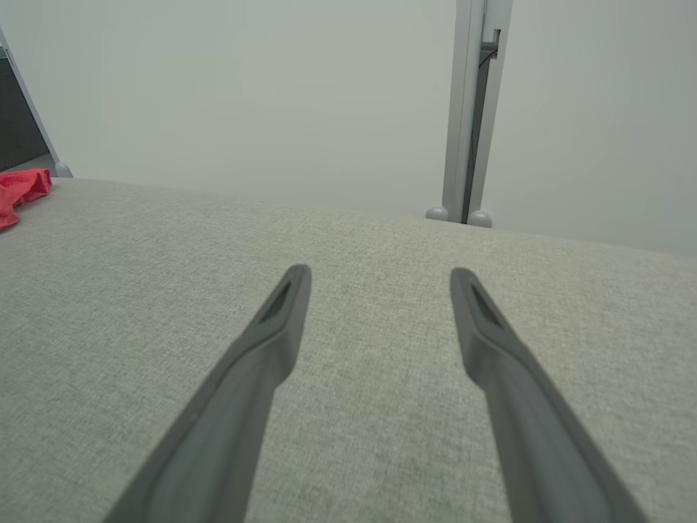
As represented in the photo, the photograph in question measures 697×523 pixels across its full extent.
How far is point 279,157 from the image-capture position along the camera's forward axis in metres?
0.67

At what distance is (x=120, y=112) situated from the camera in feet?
2.52

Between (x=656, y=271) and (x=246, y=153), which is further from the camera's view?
(x=246, y=153)

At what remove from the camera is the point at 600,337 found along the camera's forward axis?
170mm

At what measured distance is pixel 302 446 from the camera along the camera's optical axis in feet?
0.45

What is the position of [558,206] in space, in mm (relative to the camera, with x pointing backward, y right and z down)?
(-509, 319, -84)

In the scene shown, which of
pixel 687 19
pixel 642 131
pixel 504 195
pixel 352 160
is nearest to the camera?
pixel 687 19

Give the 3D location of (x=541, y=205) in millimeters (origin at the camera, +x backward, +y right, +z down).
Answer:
(-518, 296, -86)

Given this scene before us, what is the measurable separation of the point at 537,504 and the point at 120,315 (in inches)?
8.76

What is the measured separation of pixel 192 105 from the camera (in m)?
0.69

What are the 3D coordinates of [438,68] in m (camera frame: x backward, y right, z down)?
(-0.480, 0.126, -0.270)

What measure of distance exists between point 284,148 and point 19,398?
0.56 meters

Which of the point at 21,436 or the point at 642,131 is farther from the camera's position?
the point at 642,131

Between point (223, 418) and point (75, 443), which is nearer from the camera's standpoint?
point (223, 418)

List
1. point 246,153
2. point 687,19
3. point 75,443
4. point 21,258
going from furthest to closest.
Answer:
point 246,153 > point 687,19 > point 21,258 > point 75,443

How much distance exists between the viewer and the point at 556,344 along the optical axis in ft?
0.55

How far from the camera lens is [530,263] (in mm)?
237

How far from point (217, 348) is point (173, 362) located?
2.0 cm

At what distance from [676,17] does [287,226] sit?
48.7cm

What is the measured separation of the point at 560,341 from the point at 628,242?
0.45 meters

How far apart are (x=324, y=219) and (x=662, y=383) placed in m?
0.26

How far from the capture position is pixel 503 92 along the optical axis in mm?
461

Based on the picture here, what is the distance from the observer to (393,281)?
0.727 ft
